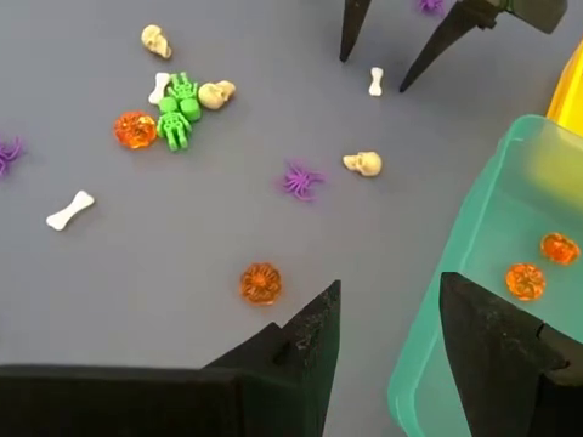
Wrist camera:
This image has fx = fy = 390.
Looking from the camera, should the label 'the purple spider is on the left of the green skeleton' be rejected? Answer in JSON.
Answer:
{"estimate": "yes"}
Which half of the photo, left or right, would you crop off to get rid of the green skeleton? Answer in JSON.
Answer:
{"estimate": "left"}
